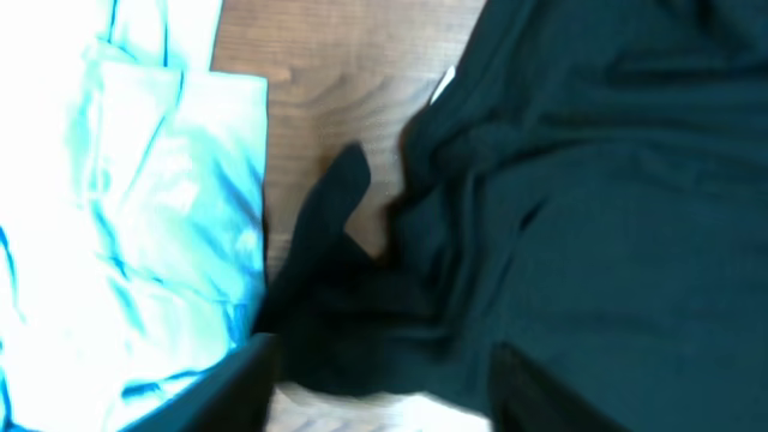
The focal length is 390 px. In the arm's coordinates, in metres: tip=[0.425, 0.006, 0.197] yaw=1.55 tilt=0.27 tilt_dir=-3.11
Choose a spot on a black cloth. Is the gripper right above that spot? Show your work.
Black cloth: pixel (580, 221)
Going straight down, the gripper lands at: (388, 212)
Error right in the picture ≈ 0.142 m
Error up in the picture ≈ -0.004 m
Picture right, in the arm's axes = (cos(yaw), sin(yaw)) = (cos(1.55), sin(1.55)) = (0.021, 1.000)
Picture up, in the arm's axes = (-sin(yaw), cos(yaw)) = (-1.000, 0.021)
Move = error right * picture right + error up * picture up = 0.142 * (0.021, 1.000) + (-0.004) * (-1.000, 0.021) = (0.007, 0.142) m
Target = tip + move = (0.425, 0.006) + (0.007, 0.142) = (0.432, 0.148) m
Length of the move = sqrt(0.007^2 + 0.142^2) = 0.142 m
Lined up (within 0.02 m)? 0.142 >= 0.02, so no
